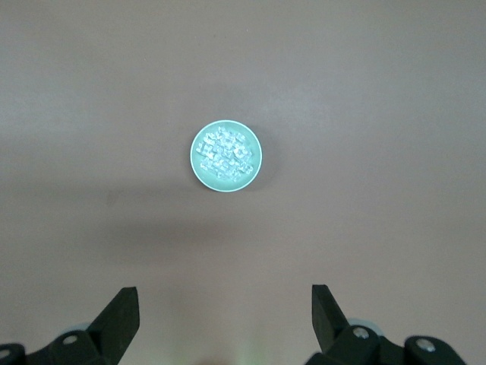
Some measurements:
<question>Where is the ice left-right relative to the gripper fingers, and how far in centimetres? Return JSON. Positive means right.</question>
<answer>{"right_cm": -2.7}</answer>
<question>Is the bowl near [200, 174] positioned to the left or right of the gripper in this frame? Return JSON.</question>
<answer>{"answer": "left"}</answer>
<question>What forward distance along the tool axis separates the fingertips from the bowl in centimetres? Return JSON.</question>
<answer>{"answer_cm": 41.0}</answer>
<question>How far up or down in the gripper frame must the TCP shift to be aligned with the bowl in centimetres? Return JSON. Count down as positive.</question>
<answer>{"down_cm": -3.0}</answer>
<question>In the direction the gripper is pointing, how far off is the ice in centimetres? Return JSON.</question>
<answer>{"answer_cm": 42.5}</answer>
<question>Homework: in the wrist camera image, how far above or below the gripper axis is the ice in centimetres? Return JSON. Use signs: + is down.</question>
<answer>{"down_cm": -6.6}</answer>
